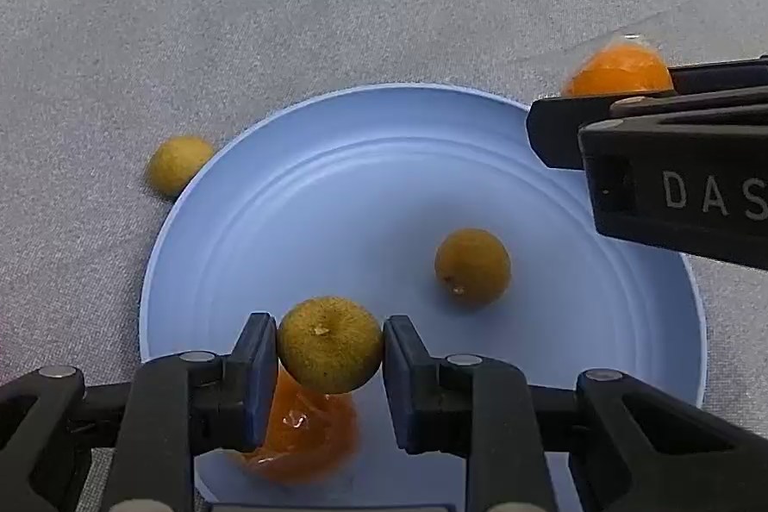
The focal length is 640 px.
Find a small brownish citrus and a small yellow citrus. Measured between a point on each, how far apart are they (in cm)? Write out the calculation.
Small brownish citrus: at (471, 267), depth ≈ 22.3 cm
Small yellow citrus: at (177, 164), depth ≈ 25.6 cm
Gap across the image ≈ 11.8 cm
Depth gap = 25.6 − 22.3 = 3.3 cm
Straight-line distance = √(gap across the image² + depth gap²) = √(11.8² + 3.3²) = 12.3 cm
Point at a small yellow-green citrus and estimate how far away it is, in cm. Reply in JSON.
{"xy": [328, 342], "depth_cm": 13.4}
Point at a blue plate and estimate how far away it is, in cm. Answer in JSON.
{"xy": [266, 220], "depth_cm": 24.8}
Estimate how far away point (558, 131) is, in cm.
16.7
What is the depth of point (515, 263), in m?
0.244
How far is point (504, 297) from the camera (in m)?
0.236
